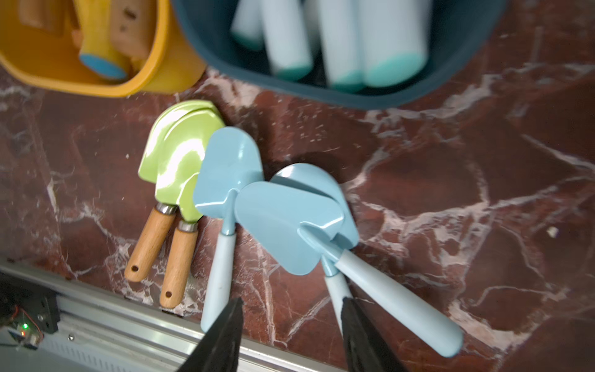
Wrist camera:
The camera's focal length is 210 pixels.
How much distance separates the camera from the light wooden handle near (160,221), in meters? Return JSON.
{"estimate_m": 0.214}

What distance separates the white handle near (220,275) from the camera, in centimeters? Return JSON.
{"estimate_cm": 21.1}

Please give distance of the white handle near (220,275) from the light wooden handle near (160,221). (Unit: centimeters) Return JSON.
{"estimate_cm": 8.1}

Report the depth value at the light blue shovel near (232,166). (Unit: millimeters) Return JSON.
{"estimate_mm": 183}

